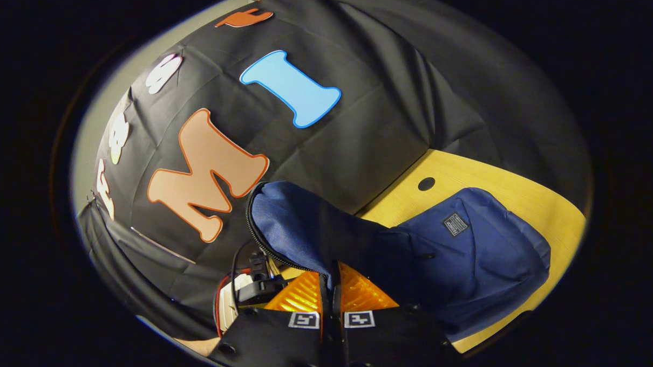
* **nearer of point (x=366, y=85) and point (x=404, y=189):** Point (x=366, y=85)
* **nearer of point (x=235, y=136) and point (x=339, y=301):** Point (x=339, y=301)
* **point (x=404, y=189) → the yellow table located at (x=456, y=175) length:** 17.3 centimeters
* **camera-to-yellow table located at (x=456, y=175) distance:** 38.2 centimeters
